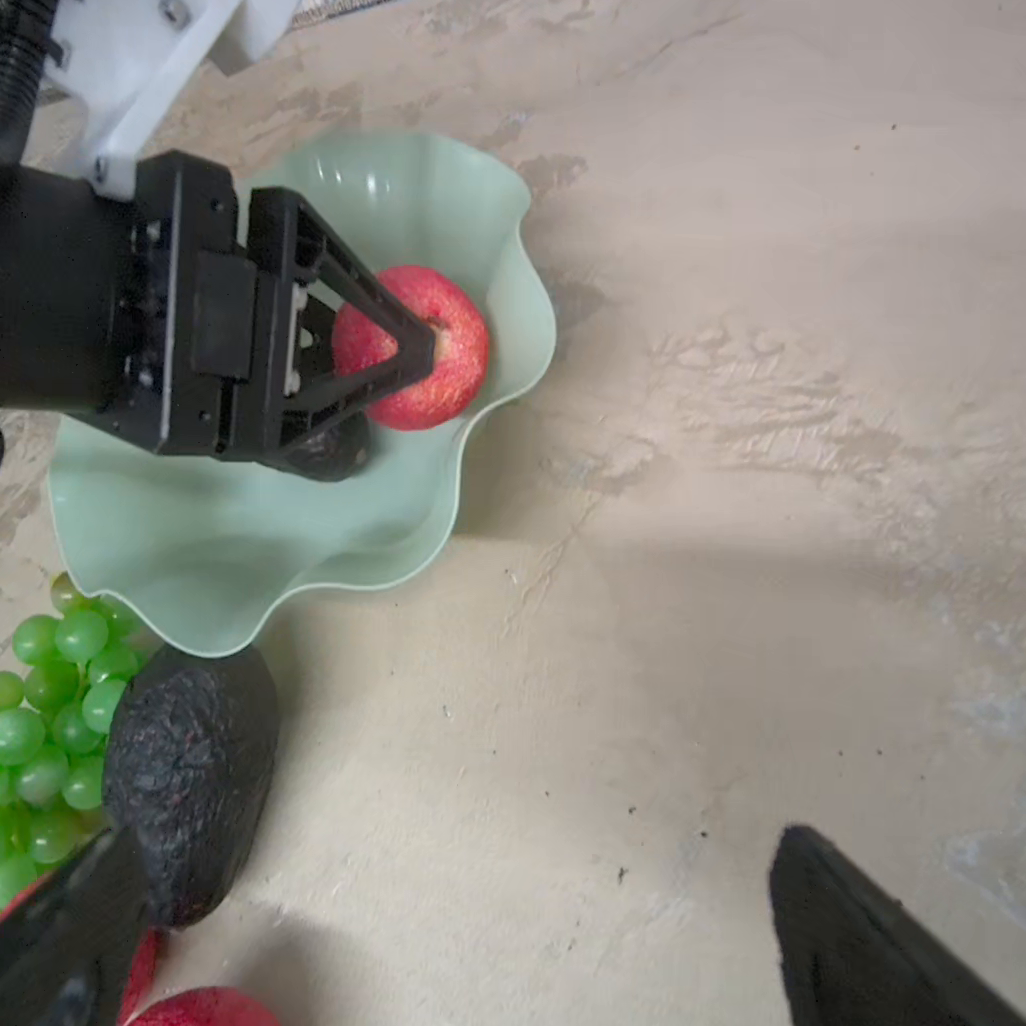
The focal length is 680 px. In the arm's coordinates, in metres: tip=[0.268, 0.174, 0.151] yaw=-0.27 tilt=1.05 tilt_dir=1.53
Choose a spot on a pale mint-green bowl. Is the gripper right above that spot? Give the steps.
Pale mint-green bowl: pixel (204, 541)
Where the gripper would land: (616, 896)
Gap right in the image: about -0.161 m
Gap up in the image: about 0.131 m
Image right, in the arm's axes = (cos(yaw), sin(yaw)) = (cos(-0.27), sin(-0.27)) = (0.964, -0.267)
Image up, in the arm's axes = (-sin(yaw), cos(yaw)) = (0.267, 0.964)
Move = gap right * image right + gap up * image up = -0.161 * (0.964, -0.267) + 0.131 * (0.267, 0.964) = (-0.120, 0.169) m
Target = tip + move = (0.268, 0.174) + (-0.120, 0.169) = (0.148, 0.343) m
Length of the move = sqrt((-0.120)^2 + 0.169^2) = 0.207 m
Lined up (within 0.02 m)? 0.207 >= 0.02, so no
